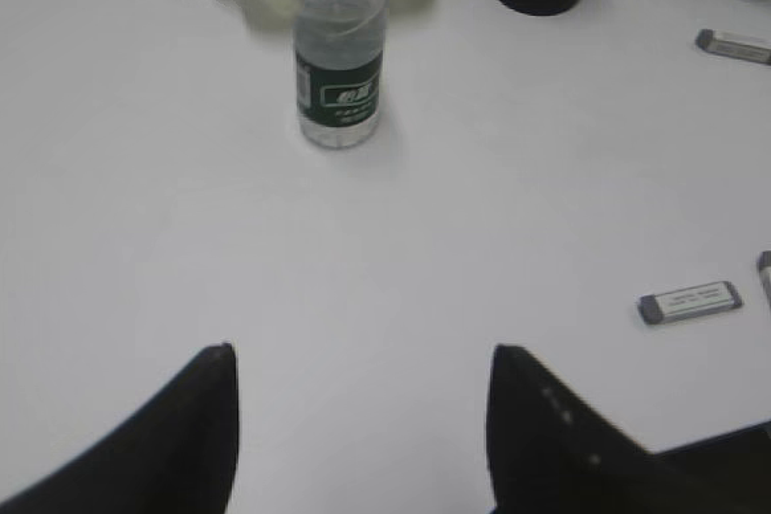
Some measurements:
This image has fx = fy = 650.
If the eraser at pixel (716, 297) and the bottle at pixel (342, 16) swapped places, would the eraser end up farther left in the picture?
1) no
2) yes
2) yes
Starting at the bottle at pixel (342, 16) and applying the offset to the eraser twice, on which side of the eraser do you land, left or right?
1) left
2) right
2) right
